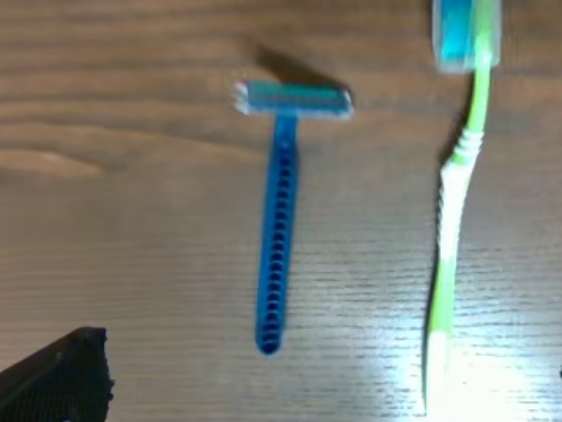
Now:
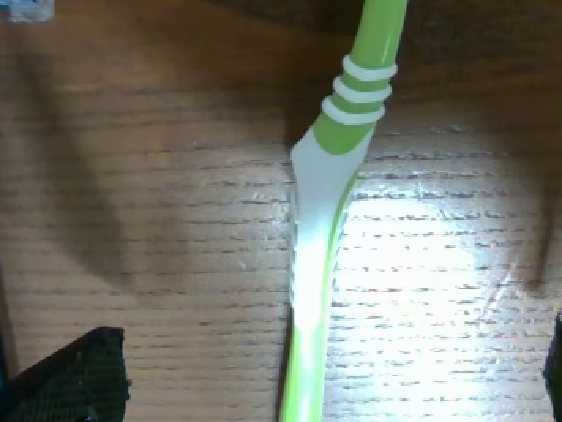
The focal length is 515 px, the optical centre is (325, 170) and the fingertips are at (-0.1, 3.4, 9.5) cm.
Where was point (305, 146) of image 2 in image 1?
[447, 166]
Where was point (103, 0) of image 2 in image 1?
[364, 113]
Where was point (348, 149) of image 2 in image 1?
[465, 166]
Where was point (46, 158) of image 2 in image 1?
[329, 180]
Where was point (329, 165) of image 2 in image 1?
[457, 174]
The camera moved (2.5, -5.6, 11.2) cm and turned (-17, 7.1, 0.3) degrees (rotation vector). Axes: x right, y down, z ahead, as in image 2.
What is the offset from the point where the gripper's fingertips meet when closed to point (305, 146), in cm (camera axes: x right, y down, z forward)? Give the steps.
In image 1: (447, 166)
Lens distortion: small
Corrected for the turn = (447, 166) rotated by (17, -7.1, -0.3) degrees = (384, 9)
Parallax in y = 9 − 146 = -137 px
Pixels from centre = 9 − 170 = -161 px
Depth = (focal length × move down − pixels from centre × move ahead) / parallax = (515 × (-5.6) − (-161) × 11.2) / (-137) = (-2884 − (-1803.2)) / (-137) = -1080.8 / (-137) = 7.9 cm
Right of the camera = (x − centre x) × depth / focal length = (305 − 325) × 7.9 / 515 = -0.3 cm
Down from the camera = (y − centre y) × depth / focal length = (146 − 170) × 7.9 / 515 = -0.4 cm
From the fingertips = (right, down, depth) − fingertips = (-0.3, -0.4, 7.9) − (-0.1, 3.4, 9.5) = (-0.2, -3.8, -1.6) cm
Between the fingers? no
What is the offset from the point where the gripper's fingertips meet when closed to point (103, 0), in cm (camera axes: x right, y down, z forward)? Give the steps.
In image 1: (364, 113)
Lens distortion: small
Corrected for the turn = (364, 113) rotated by (17, -7.1, -0.3) degrees = (299, -52)
Parallax in x = 299 − 103 = 196 px
Pixels from centre = 299 − 325 = -26 px
Depth = (focal length × move right − pixels from centre × move ahead) / parallax = (515 × 2.5 − (-26) × 11.2) / 196 = (1287.5 − (-291.2)) / 196 = 1578.7 / 196 = 8.1 cm
Right of the camera = (x − centre x) × depth / focal length = (103 − 325) × 8.1 / 515 = -3.5 cm
Down from the camera = (y − centre y) × depth / focal length = (0 − 170) × 8.1 / 515 = -2.7 cm
From the fingertips = (right, down, depth) − fingertips = (-3.5, -2.7, 8.1) − (-0.1, 3.4, 9.5) = (-3.4, -6.1, -1.4) cm
Between the fingers? no
